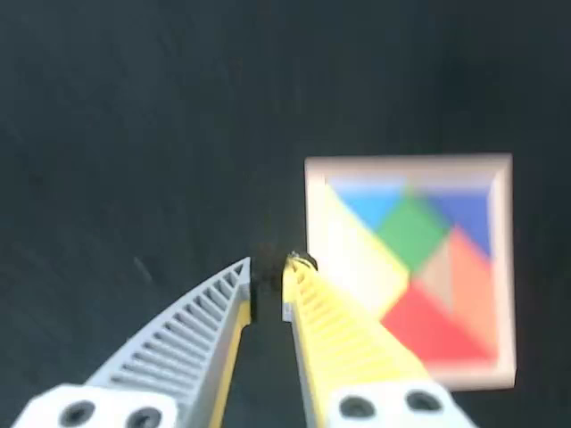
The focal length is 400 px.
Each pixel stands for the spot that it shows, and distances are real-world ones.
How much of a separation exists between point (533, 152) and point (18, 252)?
299mm

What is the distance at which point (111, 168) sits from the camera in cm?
22.7

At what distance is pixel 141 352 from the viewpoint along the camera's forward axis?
0.282 feet

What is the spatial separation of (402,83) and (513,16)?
7.6 cm

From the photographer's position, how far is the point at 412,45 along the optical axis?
0.768ft

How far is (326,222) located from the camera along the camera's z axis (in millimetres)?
229

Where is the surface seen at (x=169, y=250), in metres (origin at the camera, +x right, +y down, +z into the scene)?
(-0.060, 0.023, 0.229)

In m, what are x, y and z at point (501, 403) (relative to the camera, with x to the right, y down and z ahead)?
(0.132, 0.114, 0.237)

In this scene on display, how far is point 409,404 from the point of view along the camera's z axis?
0.073 m

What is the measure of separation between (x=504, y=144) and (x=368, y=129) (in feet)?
0.265

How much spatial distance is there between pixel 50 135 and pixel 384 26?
19.7 cm

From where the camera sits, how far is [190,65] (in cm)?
22.7

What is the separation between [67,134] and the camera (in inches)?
8.89

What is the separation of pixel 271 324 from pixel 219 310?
134mm

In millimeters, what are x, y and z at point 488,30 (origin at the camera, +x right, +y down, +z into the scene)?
(123, -103, 236)

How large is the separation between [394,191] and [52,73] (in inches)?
7.97

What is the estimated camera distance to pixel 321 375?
8.4 cm

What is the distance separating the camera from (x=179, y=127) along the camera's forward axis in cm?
22.8
